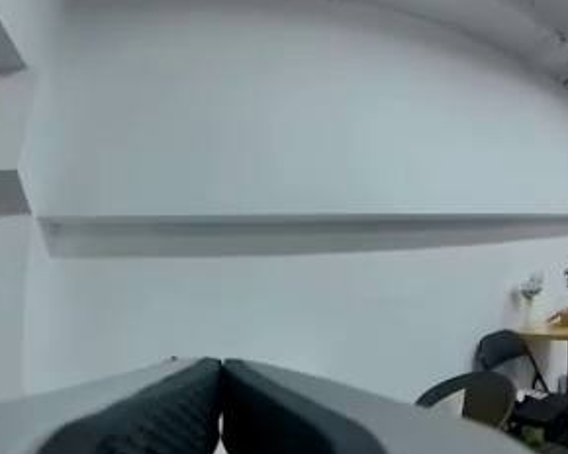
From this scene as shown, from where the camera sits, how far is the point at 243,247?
1.363m

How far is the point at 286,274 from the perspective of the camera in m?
1.396

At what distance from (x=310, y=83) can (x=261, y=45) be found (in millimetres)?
359

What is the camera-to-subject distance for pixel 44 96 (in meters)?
0.974

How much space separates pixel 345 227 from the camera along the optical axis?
1.545m

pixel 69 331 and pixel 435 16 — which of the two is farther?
pixel 435 16

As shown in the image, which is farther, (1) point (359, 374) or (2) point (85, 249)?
(1) point (359, 374)

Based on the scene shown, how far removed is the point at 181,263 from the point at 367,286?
0.925m

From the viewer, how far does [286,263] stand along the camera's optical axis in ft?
4.623

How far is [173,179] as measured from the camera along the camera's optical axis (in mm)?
1179

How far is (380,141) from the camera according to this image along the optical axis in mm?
1562

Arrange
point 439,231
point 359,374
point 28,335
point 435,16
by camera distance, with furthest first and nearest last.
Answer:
1. point 435,16
2. point 439,231
3. point 359,374
4. point 28,335

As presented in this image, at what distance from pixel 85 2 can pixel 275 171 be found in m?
1.614

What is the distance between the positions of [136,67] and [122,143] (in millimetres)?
466

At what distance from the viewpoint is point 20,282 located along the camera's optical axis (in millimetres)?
866

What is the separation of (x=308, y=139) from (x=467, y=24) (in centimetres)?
215.2

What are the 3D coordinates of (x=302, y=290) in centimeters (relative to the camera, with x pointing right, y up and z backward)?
(9.2, -30.1, -140.3)

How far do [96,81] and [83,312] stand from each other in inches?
44.50

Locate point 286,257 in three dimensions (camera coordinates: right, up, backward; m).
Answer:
(0.016, -0.145, -1.416)

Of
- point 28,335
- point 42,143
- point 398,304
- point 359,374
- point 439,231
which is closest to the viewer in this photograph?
point 28,335

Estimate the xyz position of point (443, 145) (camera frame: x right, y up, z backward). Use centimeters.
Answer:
(98.2, 47.7, -171.3)

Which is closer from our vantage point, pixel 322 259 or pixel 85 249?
pixel 85 249

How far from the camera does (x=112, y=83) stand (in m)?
1.200
